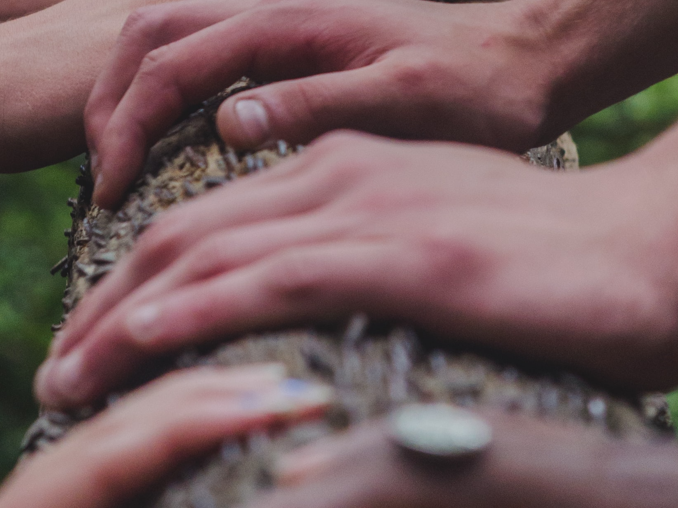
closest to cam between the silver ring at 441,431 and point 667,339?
silver ring at 441,431
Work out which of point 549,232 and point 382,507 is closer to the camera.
point 382,507
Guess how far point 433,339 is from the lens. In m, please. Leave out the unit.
0.430
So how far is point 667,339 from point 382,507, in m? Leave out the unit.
0.098
